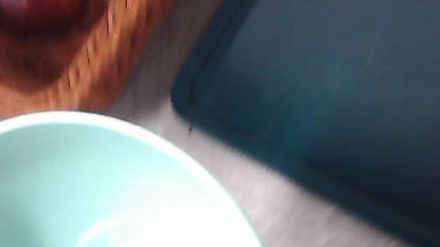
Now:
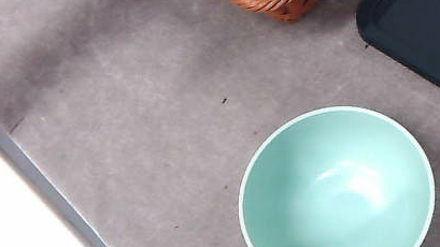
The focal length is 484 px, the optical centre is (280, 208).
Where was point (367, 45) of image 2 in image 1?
[190, 131]
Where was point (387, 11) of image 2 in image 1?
[207, 86]
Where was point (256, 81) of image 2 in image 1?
hidden
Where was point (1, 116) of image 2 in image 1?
out of view
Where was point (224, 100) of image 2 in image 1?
hidden
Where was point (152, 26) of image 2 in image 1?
out of view
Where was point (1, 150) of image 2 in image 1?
out of view
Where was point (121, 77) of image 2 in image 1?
out of view
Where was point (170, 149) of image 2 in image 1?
out of view
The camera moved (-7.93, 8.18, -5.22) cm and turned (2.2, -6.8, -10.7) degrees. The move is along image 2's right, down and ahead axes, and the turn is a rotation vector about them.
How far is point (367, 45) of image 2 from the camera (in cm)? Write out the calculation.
Match in image 1: (190, 131)
Lens distortion: small
Corrected for the turn = (190, 131) rotated by (-2.2, 6.8, 10.7) degrees = (262, 141)
Shift in x = 262 - 367 = -105 px
Pixels from centre = 262 - 280 = -18 px
Depth = (focal length · move right - pixels from centre · move ahead) / shift = (484 · (-7.93) - (-18) · (-5.22)) / (-105) = (-3838.12 - 93.96) / (-105) = -3932.08 / (-105) = 37.4 cm
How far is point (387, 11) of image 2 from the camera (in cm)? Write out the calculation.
Match in image 1: (207, 86)
Lens distortion: small
Corrected for the turn = (207, 86) rotated by (-2.2, 6.8, 10.7) degrees = (287, 100)
Shift in x = 287 - 387 = -100 px
Pixels from centre = 287 - 280 = 7 px
Depth = (focal length · move right - pixels from centre · move ahead) / shift = (484 · (-7.93) - 7 · (-5.22)) / (-100) = (-3838.12 - (-36.54)) / (-100) = -3801.58 / (-100) = 38.0 cm
